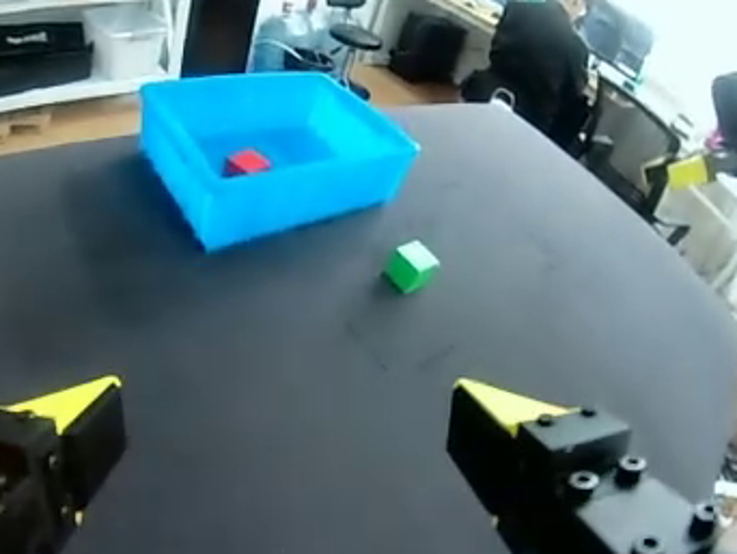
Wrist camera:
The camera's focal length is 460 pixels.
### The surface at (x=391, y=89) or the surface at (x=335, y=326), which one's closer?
The surface at (x=335, y=326)

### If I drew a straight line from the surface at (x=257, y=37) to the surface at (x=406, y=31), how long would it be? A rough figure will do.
Roughly 1.2 m

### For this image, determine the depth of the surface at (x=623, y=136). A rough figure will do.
Roughly 1.5 m

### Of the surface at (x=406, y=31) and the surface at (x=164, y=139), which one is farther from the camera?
The surface at (x=406, y=31)

